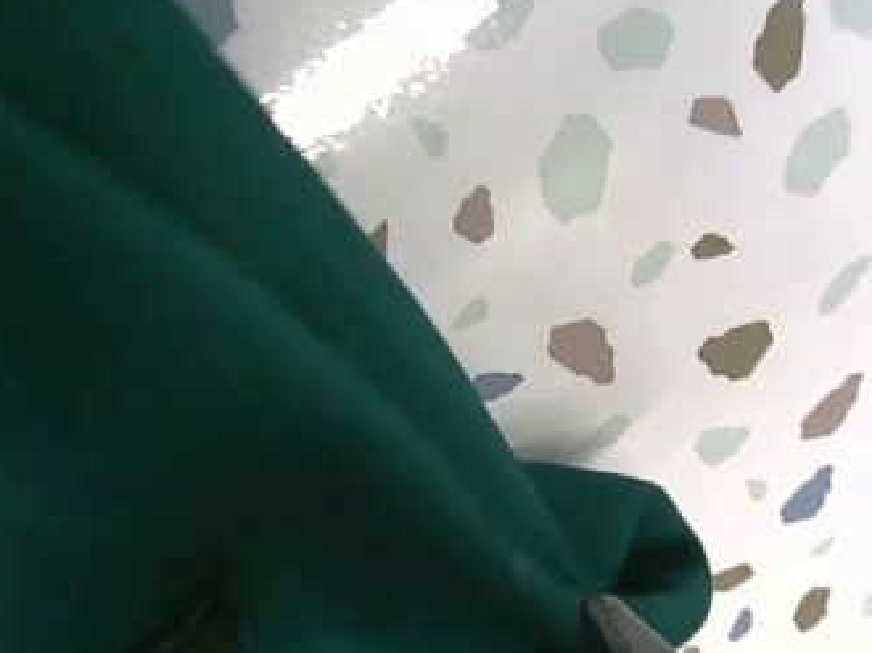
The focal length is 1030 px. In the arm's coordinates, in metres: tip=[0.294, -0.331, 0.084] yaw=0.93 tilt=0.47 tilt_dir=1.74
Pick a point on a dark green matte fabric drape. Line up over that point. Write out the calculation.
Dark green matte fabric drape: pixel (1, 337)
Spot straight below the gripper: (374, 538)
Gap right in the image ~ -0.048 m
Gap up in the image ~ 0.038 m
Image right, in the arm's axes = (cos(yaw), sin(yaw)) = (cos(0.93), sin(0.93)) = (0.598, 0.802)
Image up, in the arm's axes = (-sin(yaw), cos(yaw)) = (-0.802, 0.598)
Move = gap right * image right + gap up * image up = -0.048 * (0.598, 0.802) + 0.038 * (-0.802, 0.598) = (-0.059, -0.016) m
Goal = tip + move = (0.294, -0.331) + (-0.059, -0.016) = (0.235, -0.347) m
Distance to move = sqrt((-0.059)**2 + (-0.016)**2) = 0.061 m
Lined up before the move (within 0.02 m)? 0.061 >= 0.02, so no
